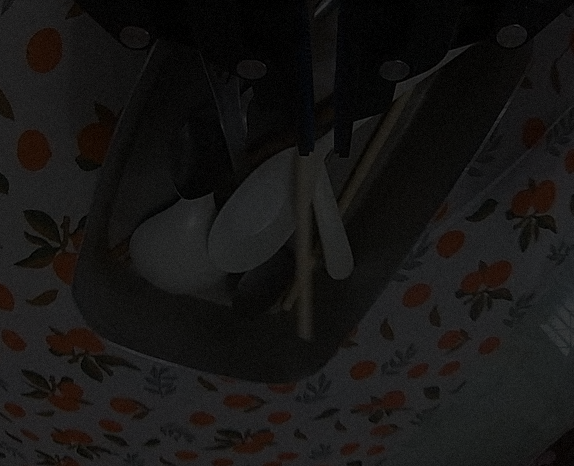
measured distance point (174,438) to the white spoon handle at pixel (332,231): 24.0 centimeters
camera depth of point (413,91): 16.8 centimeters
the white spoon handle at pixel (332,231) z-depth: 17.2 centimeters
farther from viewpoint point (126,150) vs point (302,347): point (302,347)
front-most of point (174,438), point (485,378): point (174,438)
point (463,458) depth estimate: 44.2 centimeters
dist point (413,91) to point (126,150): 13.9 centimeters
